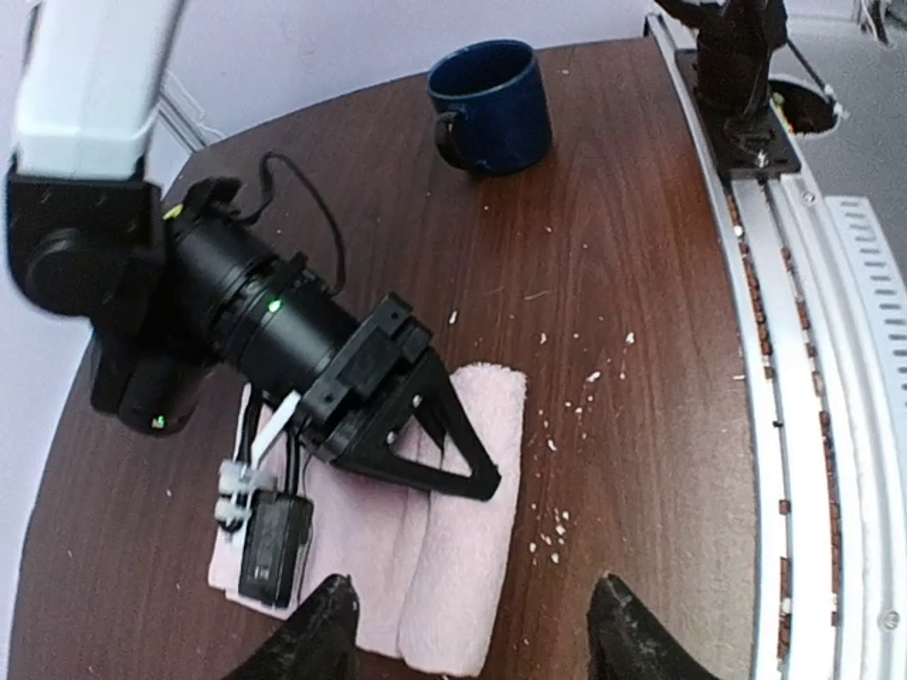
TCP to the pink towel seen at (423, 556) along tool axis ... 4.0 in
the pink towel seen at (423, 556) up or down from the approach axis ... down
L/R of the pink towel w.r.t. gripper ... left
